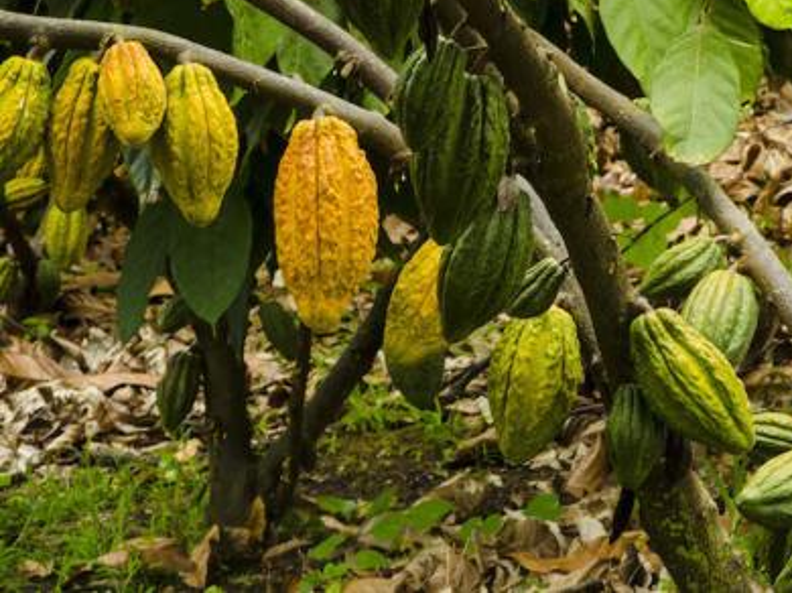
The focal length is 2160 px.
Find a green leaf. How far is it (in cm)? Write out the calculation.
Location: (697, 94)
Edges: (695, 161), (701, 25)
Apparent size = √((701 - 695)² + (161 - 25)²) = 136 px
True size ≈ 13.2 cm
Distance = focal length · true size / apparent size = 2160 · 13.2 / 136 = 209.6 cm
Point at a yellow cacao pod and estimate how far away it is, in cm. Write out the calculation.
Location: (325, 220)
Edges: (323, 332), (325, 116)
Apparent size = √((325 - 323)² + (332 - 116)²) = 216 px
True size ≈ 19.0 cm
Distance = focal length · true size / apparent size = 2160 · 19.0 / 216 = 190.0 cm
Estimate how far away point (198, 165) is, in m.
1.976
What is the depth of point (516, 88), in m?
1.782
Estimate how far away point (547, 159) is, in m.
1.862
